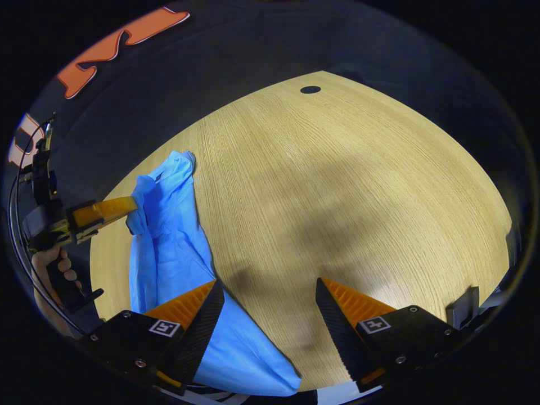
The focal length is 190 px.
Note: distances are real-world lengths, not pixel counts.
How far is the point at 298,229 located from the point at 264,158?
0.15 meters

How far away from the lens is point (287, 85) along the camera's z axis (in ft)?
1.33

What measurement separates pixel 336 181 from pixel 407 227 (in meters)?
0.11

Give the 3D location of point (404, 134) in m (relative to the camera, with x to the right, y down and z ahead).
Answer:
(0.217, -0.125, 0.209)

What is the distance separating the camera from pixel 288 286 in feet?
0.58

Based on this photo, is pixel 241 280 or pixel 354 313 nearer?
pixel 354 313

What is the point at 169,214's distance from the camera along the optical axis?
0.29m

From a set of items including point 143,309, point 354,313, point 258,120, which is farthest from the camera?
point 258,120

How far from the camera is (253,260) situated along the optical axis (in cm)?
20.8

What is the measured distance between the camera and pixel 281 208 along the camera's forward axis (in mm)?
230

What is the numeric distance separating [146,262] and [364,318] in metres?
0.31

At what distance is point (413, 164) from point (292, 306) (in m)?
0.26

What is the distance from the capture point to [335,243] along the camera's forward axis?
0.602 ft

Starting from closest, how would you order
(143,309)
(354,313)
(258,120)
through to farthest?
1. (354,313)
2. (143,309)
3. (258,120)

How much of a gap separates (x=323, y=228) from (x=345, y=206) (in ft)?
0.13

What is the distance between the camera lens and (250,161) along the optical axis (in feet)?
0.97

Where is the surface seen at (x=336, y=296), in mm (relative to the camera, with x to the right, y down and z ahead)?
(47, 75, 105)

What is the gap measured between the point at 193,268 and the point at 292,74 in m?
0.60

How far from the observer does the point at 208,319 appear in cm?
9.4

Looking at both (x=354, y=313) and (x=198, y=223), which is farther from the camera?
(x=198, y=223)

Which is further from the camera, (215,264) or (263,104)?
(263,104)

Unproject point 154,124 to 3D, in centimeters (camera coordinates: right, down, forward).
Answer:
(-33.6, -26.3, 40.2)

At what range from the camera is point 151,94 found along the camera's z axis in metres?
0.30
